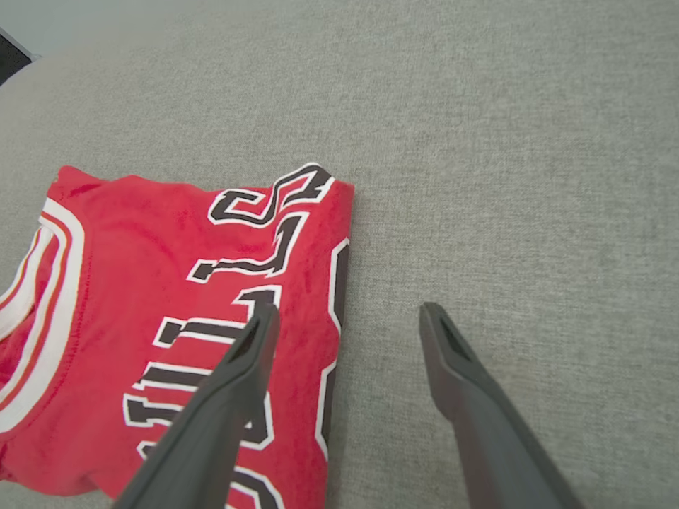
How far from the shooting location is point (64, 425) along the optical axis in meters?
0.15

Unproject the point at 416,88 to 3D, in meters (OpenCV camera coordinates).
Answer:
(0.040, -0.085, 0.178)

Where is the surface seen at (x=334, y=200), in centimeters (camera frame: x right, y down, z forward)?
(-0.2, -2.1, 13.9)

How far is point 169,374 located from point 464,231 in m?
0.12

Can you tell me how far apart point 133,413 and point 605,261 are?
18.1cm

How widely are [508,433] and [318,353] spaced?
0.07 metres

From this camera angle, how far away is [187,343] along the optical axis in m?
0.13

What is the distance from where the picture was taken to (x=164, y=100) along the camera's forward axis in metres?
0.26

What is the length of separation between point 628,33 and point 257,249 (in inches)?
7.70

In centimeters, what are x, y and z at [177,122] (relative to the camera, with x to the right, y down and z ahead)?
(-11.2, -9.1, 24.0)

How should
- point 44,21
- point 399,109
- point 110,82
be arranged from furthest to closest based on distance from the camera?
point 44,21
point 110,82
point 399,109

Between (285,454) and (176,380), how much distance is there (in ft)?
0.15

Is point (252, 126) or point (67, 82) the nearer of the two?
point (252, 126)

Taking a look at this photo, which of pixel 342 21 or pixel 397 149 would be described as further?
pixel 342 21

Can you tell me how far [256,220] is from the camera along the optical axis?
0.501 ft

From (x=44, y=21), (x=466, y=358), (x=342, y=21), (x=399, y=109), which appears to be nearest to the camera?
(x=466, y=358)

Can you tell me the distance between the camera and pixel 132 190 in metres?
0.18

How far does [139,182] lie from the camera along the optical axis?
0.18m

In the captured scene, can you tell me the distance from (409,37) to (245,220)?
144 mm

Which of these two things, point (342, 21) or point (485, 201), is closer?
point (485, 201)

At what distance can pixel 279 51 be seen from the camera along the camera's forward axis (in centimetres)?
23.5

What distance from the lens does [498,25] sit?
18.0cm

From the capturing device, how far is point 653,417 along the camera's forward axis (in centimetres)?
10.2
